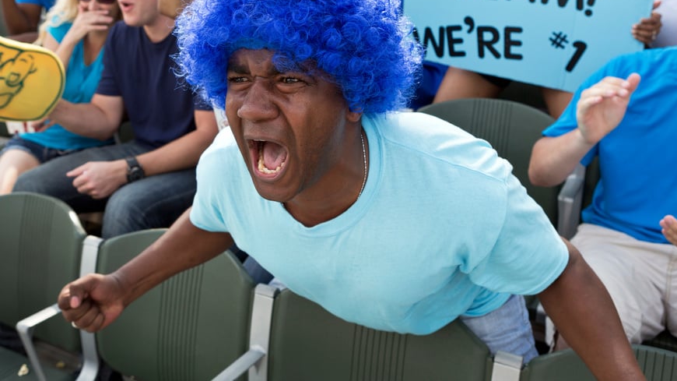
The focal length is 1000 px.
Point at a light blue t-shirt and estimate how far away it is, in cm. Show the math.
Pixel: (396, 228)
Endpoints: (194, 213), (564, 244)
Apparent span = sqrt((564 - 194)^2 + (244 - 213)^2) = 371 px
Physical span: about 51.7 cm
Depth = focal length * physical span / apparent span = 1000 * 51.7 / 371 = 139.4 cm
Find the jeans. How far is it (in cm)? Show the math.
Pixel: (125, 199)
Endpoints: (21, 175), (191, 203)
Apparent span = sqrt((191 - 21)^2 + (203 - 175)^2) = 172 px
Physical span: about 38.5 cm
Depth = focal length * physical span / apparent span = 1000 * 38.5 / 172 = 223.8 cm
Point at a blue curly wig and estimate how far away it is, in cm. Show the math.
Pixel: (302, 20)
Endpoints: (190, 4), (419, 46)
Apparent span = sqrt((419 - 190)^2 + (46 - 4)^2) = 233 px
Physical span: about 30.3 cm
Depth = focal length * physical span / apparent span = 1000 * 30.3 / 233 = 130.0 cm
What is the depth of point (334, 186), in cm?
137.3
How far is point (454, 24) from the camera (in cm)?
239.7
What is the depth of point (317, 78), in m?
1.290
